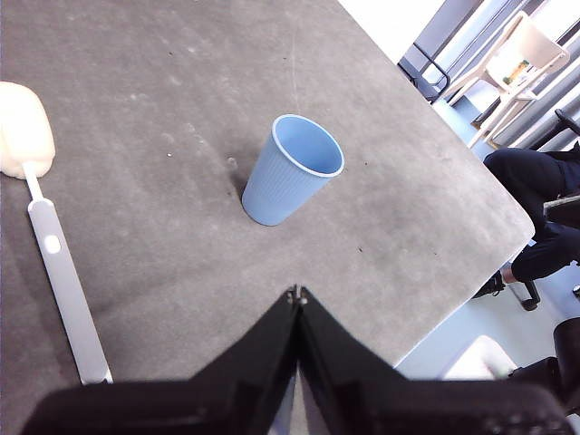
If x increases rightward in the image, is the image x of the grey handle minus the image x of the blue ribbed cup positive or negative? negative
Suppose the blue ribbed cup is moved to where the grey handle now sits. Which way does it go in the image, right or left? left
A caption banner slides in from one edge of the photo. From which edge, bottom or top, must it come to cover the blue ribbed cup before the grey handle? top
